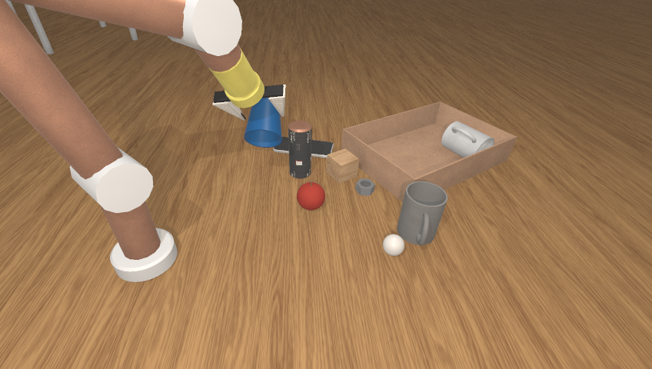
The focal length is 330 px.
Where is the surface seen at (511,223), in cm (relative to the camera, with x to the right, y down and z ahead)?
(39.9, 8.3, 71.0)

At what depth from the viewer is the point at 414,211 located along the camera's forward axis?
1.996 feet

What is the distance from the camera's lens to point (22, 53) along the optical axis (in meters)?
0.33

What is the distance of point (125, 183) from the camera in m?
0.46

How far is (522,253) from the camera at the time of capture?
0.64 m

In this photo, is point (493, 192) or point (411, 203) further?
point (493, 192)

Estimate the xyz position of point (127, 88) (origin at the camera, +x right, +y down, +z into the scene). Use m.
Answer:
(-0.723, -0.348, 1.203)

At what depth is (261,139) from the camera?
2.294 ft

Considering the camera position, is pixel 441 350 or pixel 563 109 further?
pixel 563 109

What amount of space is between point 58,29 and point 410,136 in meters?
2.04

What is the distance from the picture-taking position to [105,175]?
432 mm

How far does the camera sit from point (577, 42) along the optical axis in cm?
210.4

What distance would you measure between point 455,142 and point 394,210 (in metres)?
0.30

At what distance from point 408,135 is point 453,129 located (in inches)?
6.19

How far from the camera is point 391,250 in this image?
0.60 m

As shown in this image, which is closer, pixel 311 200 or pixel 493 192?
pixel 311 200

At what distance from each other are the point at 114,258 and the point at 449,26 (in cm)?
249.3

